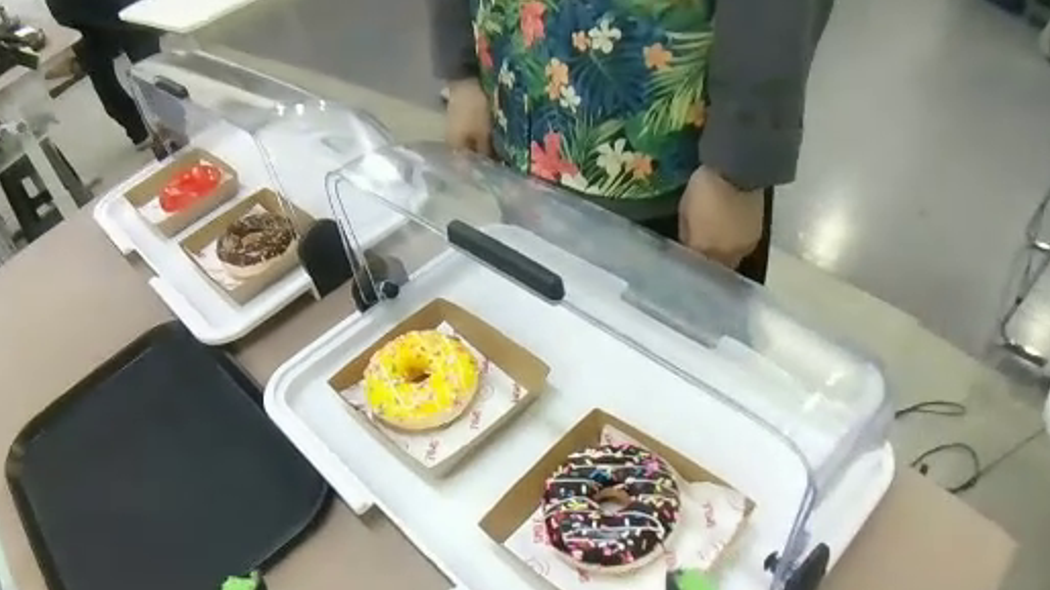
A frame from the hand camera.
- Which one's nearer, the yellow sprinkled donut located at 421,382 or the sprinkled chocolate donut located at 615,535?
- The sprinkled chocolate donut
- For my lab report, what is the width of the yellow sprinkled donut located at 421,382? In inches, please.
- 3.5in
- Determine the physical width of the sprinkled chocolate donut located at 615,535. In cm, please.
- 8.7cm
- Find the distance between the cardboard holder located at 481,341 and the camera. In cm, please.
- 59.8cm
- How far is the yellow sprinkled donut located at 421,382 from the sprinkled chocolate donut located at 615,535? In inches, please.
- 8.1in
